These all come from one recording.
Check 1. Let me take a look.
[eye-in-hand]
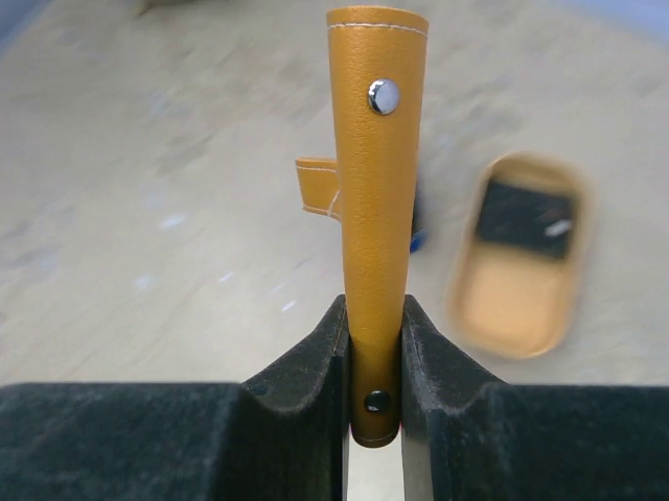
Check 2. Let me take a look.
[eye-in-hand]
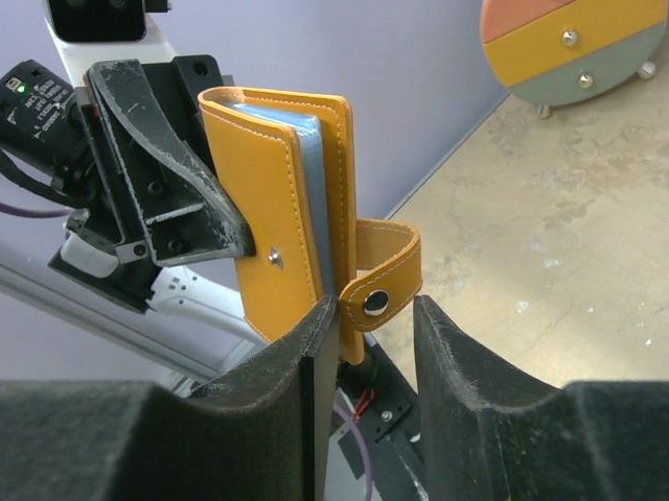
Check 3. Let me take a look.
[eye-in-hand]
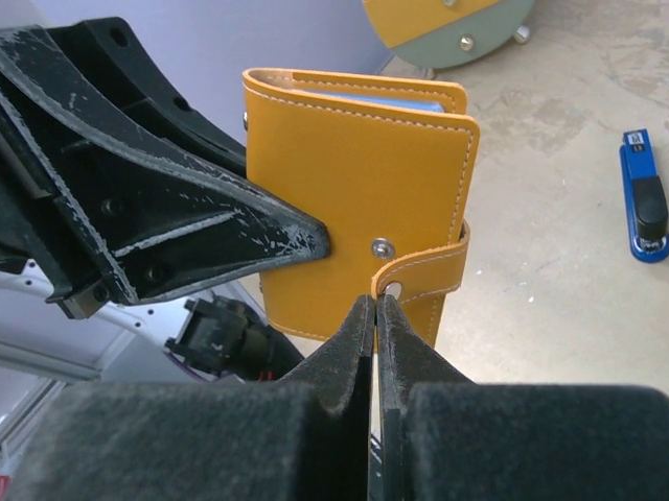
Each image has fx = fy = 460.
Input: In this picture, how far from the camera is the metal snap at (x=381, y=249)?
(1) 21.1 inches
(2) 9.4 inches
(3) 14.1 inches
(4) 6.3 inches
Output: (4) 6.3 inches
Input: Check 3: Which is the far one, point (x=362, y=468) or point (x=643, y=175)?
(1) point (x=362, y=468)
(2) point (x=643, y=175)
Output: (2) point (x=643, y=175)
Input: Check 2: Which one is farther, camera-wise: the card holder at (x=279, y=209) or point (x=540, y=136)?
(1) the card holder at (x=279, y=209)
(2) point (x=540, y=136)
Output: (2) point (x=540, y=136)
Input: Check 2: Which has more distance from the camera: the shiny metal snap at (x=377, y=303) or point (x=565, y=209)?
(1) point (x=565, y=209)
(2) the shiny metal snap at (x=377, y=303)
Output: (1) point (x=565, y=209)
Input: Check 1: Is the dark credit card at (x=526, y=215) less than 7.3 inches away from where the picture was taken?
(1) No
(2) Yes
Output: (1) No
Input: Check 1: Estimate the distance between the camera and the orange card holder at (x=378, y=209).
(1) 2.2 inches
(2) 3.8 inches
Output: (2) 3.8 inches
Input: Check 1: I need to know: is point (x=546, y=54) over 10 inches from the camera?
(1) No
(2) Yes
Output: (2) Yes
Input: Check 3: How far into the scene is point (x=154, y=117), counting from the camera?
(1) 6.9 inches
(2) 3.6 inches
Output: (1) 6.9 inches
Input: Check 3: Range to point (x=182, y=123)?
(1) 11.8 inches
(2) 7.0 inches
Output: (2) 7.0 inches
